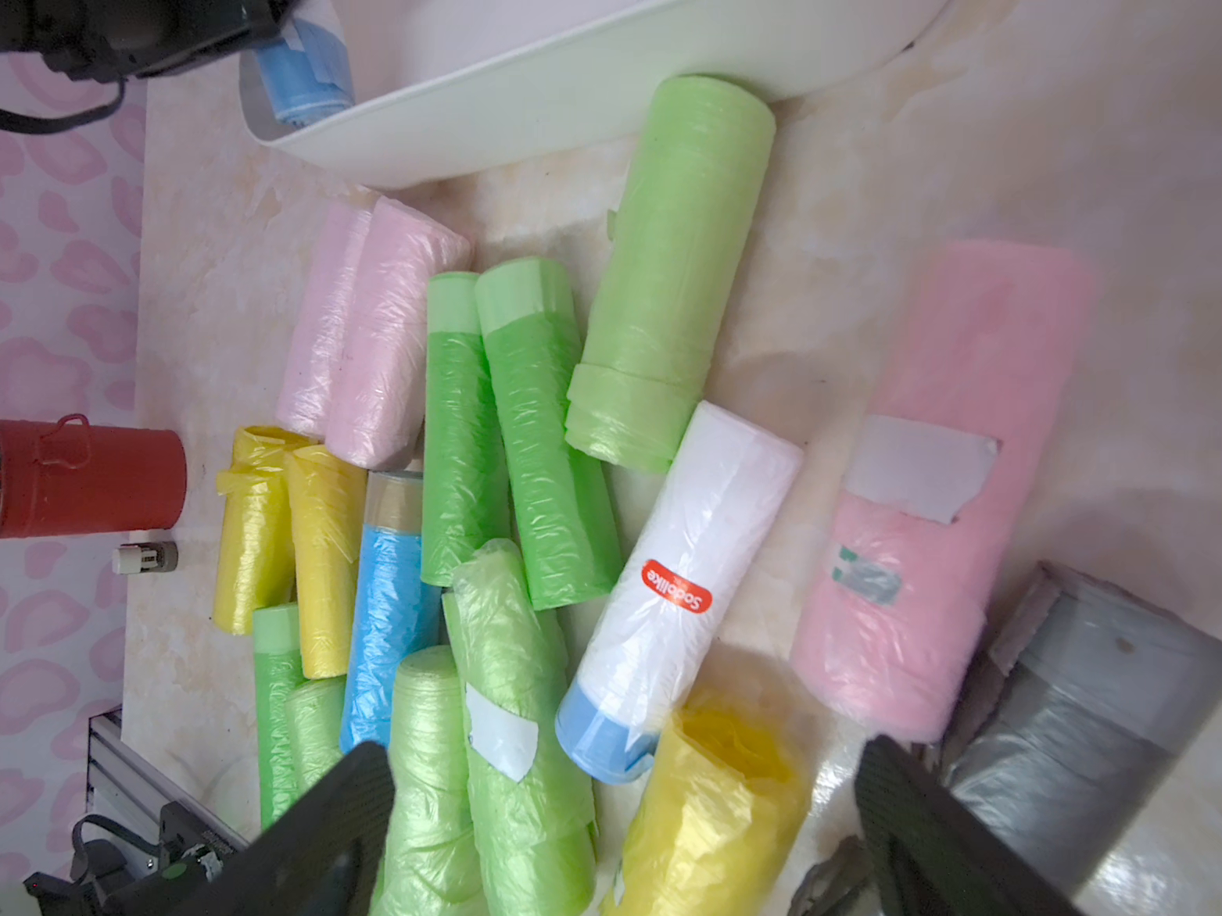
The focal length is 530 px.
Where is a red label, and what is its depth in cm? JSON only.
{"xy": [686, 594], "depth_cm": 19.5}
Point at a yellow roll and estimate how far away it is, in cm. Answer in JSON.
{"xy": [326, 483], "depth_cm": 31.2}
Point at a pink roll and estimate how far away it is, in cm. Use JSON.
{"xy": [962, 412], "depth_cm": 14.2}
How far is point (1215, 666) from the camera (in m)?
0.129
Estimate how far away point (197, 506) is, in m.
0.486
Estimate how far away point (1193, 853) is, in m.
0.155
